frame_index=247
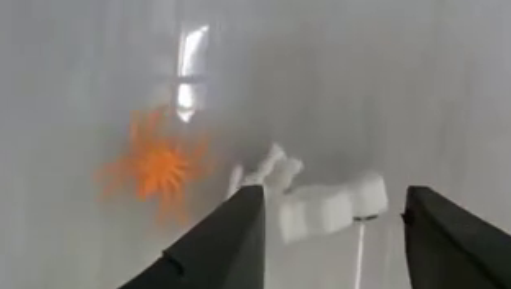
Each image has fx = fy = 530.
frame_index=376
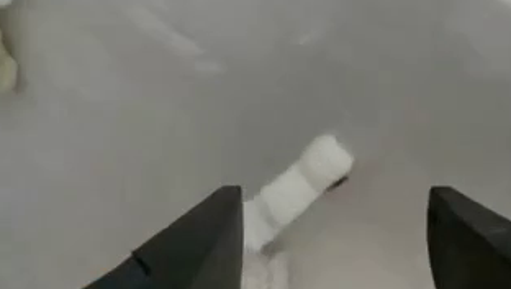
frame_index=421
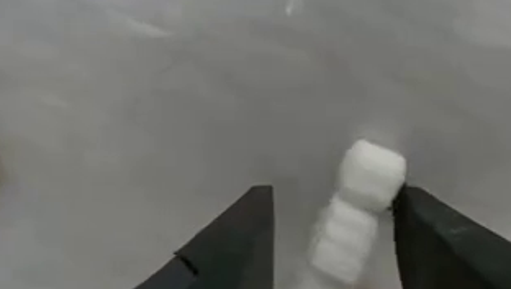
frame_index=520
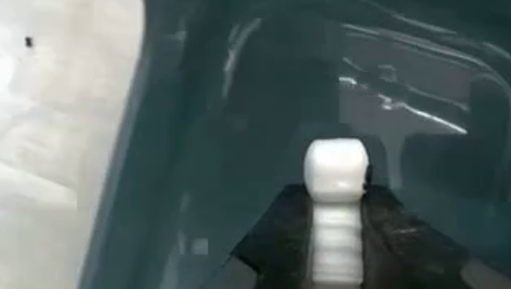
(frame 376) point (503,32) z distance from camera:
5.0 inches
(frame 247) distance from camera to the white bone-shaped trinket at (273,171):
6.0 inches
